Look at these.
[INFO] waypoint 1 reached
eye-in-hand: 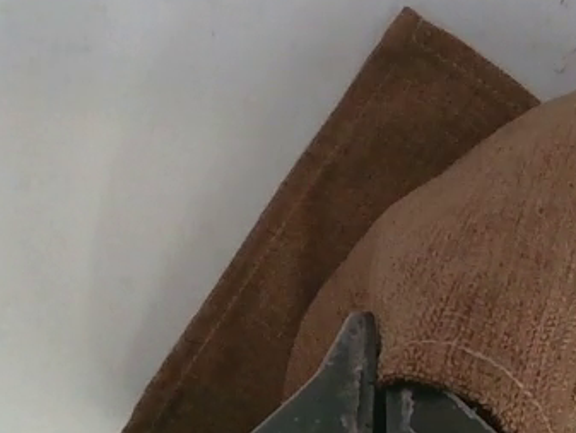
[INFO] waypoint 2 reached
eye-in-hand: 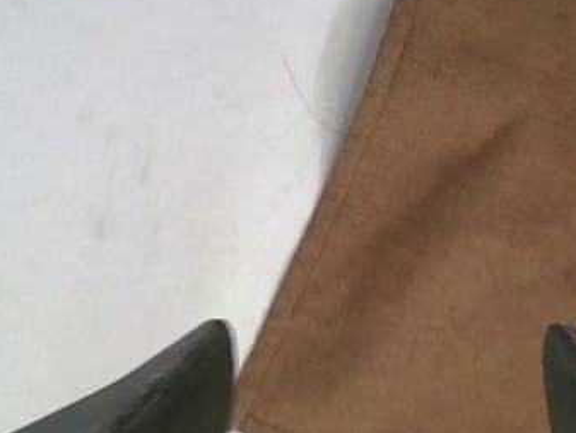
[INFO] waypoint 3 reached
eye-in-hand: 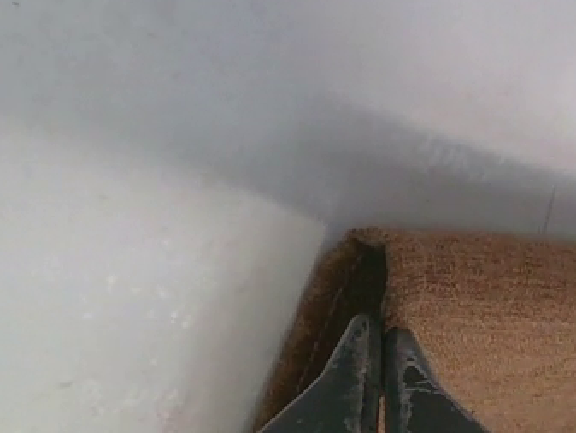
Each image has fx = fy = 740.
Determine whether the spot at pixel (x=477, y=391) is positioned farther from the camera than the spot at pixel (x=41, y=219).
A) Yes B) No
A
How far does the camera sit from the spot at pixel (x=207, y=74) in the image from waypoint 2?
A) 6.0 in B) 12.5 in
B
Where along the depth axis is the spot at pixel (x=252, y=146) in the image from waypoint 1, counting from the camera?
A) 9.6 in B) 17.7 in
A
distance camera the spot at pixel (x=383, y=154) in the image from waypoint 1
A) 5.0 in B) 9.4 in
B
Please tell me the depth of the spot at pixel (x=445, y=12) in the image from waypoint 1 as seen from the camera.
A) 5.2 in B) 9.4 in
B
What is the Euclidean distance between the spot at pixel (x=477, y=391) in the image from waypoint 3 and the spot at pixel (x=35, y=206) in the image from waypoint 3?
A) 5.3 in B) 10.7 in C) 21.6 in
A
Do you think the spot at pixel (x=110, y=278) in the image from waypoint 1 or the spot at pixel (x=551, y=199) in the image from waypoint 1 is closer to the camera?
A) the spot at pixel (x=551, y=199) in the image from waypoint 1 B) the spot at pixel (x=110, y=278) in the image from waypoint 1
A
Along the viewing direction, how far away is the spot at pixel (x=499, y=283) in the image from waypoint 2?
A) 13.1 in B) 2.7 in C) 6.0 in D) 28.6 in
A
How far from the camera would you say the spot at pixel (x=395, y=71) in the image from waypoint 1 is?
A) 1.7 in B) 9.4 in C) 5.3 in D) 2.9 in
B
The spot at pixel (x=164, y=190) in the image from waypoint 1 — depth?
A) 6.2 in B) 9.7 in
B
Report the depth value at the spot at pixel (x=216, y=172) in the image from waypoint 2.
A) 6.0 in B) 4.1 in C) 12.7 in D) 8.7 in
C
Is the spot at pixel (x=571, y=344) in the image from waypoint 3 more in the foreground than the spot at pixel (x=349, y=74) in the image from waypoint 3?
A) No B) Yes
A
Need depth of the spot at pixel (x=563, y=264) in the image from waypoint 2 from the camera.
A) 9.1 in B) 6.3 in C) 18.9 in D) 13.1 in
D
